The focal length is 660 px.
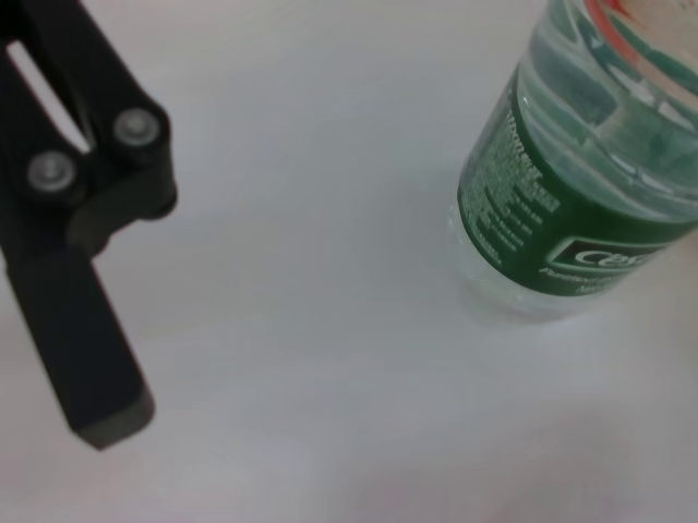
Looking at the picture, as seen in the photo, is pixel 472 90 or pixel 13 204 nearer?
pixel 13 204

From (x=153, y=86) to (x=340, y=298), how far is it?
10.1 cm

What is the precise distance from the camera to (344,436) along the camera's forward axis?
7.77 inches

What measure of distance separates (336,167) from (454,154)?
0.141 ft

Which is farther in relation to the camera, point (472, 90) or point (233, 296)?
point (472, 90)

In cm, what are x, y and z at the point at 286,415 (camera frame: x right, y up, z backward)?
(-2.1, -4.6, -19.8)

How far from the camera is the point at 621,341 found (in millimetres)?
218

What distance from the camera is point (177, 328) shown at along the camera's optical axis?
8.03 inches

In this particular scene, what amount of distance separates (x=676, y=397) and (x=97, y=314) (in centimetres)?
19.9

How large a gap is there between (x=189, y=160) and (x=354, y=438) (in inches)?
4.23

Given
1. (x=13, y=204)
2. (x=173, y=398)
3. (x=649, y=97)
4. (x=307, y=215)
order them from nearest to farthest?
(x=13, y=204) → (x=649, y=97) → (x=173, y=398) → (x=307, y=215)

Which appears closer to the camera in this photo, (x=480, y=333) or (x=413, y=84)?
(x=480, y=333)

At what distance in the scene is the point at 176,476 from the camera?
0.189m

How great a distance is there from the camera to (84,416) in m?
0.062

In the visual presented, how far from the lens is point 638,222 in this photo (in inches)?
5.64

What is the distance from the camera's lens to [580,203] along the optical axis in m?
0.144

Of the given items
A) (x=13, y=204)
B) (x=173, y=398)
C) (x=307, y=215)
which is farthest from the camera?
(x=307, y=215)

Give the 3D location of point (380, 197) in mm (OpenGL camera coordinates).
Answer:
(8, 23, -227)

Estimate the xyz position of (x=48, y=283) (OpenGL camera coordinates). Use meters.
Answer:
(-0.030, -0.002, -0.066)

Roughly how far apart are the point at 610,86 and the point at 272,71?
14.9 cm

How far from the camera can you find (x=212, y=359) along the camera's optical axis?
0.202 metres

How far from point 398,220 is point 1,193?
164mm

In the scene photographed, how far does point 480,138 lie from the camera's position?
0.597 feet
